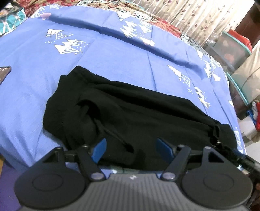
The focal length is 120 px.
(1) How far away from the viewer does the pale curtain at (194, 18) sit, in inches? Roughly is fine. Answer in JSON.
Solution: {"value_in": 38}
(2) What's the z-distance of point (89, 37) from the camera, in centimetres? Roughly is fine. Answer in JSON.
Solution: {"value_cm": 41}
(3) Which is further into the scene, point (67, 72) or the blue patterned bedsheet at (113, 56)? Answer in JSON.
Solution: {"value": "blue patterned bedsheet at (113, 56)"}
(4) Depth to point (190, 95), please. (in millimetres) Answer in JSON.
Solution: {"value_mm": 467}
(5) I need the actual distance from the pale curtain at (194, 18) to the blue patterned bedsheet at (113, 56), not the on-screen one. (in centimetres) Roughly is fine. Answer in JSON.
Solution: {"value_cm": 133}
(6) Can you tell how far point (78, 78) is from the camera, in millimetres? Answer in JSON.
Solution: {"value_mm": 210}
